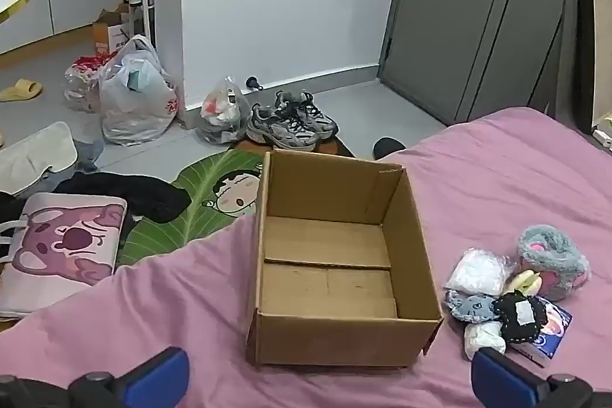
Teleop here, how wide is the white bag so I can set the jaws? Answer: About 0.060 meters.
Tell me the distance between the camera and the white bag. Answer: Depth: 0.467 meters.
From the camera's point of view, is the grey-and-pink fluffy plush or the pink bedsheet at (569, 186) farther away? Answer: It's the pink bedsheet.
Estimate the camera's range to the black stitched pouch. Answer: The camera is 0.405 meters from the black stitched pouch.
